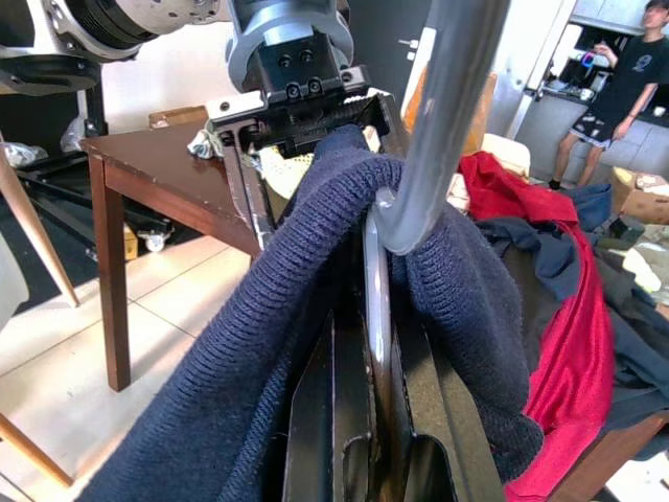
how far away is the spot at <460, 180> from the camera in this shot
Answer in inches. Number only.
24.9

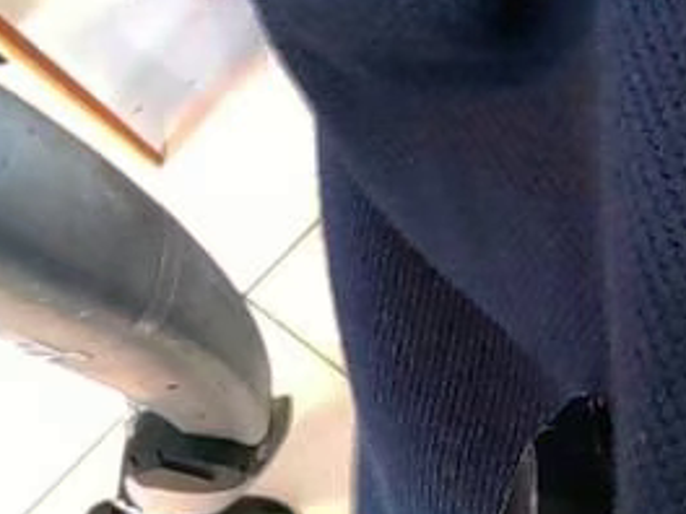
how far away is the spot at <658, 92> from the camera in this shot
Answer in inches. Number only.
2.5

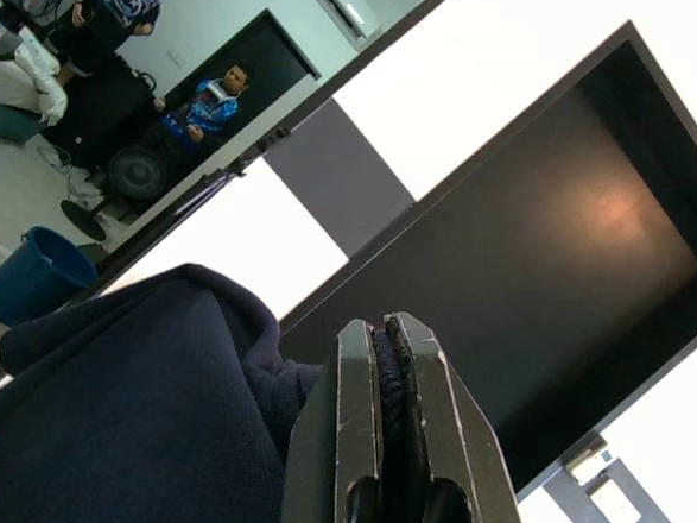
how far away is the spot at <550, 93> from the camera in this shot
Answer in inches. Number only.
44.0

